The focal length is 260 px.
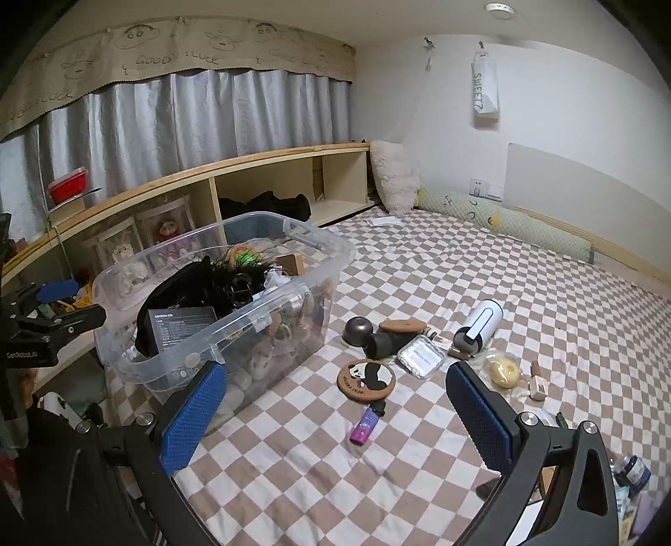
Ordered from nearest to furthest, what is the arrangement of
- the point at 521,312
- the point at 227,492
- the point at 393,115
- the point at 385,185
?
the point at 227,492
the point at 521,312
the point at 385,185
the point at 393,115

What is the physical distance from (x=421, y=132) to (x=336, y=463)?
1.363m

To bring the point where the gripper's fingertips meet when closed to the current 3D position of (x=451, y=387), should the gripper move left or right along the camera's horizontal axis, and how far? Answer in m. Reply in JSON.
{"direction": "right", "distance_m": 0.049}

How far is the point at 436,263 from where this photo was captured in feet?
2.454

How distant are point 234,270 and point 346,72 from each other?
136.1 cm

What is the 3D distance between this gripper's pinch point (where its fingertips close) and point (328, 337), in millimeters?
387

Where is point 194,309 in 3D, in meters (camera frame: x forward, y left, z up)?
(0.306, 0.190, -0.027)

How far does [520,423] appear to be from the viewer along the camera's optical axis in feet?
0.199

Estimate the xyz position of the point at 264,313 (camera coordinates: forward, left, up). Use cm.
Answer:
(26.9, 7.9, -2.6)

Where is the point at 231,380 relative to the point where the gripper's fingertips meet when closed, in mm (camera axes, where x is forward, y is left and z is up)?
(180, 143, -84)

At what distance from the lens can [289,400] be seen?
0.379 m

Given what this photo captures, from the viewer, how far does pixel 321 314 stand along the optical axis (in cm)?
43.4

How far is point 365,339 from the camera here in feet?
1.570

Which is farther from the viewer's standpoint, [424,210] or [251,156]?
[424,210]

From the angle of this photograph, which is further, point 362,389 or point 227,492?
point 362,389

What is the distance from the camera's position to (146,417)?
62 millimetres

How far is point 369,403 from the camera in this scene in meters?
0.375

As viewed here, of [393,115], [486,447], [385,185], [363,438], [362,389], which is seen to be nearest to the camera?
[486,447]

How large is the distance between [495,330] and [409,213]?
0.744 metres

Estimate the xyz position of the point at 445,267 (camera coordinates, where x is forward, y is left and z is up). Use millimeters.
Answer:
(732, -324, 66)

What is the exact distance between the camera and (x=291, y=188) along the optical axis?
107.8 centimetres

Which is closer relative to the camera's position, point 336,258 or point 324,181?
point 336,258

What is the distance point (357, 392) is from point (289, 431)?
0.121 meters

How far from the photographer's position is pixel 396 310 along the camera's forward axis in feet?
1.912

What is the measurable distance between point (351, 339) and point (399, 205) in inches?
30.42

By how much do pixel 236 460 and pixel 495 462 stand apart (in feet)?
1.112

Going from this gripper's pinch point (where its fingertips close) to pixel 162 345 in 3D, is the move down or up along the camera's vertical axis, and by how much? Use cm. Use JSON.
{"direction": "down", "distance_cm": 2.8}
